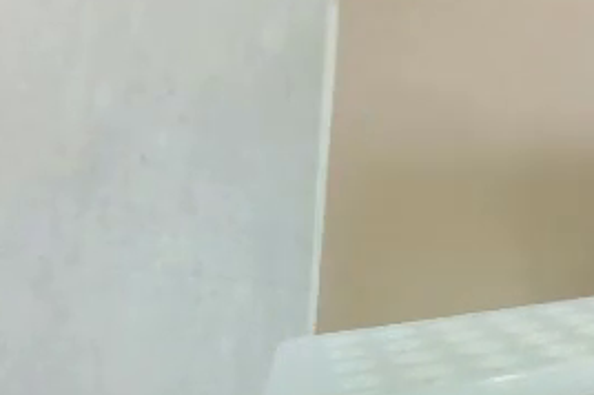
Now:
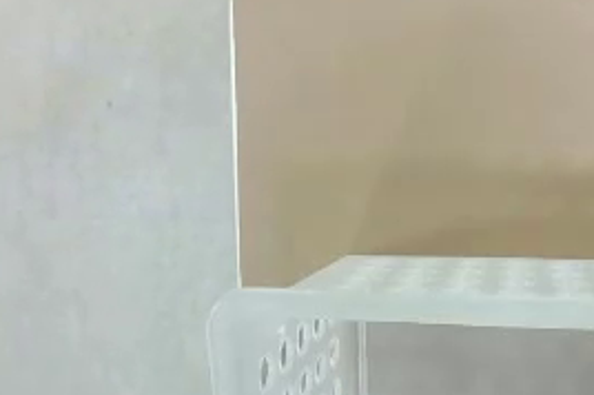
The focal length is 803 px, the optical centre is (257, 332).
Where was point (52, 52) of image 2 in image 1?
[91, 102]
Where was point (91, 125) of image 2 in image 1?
[124, 177]
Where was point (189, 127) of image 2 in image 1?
[220, 186]
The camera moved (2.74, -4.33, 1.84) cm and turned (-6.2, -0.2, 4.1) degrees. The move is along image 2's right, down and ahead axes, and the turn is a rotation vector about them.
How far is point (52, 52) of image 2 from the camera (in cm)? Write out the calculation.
In image 1: (91, 102)
Lens distortion: too large to triangulate
Depth ~ 117.1 cm
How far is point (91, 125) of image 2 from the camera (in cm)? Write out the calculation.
In image 1: (124, 177)
Lens distortion: too large to triangulate
Depth ~ 119.2 cm
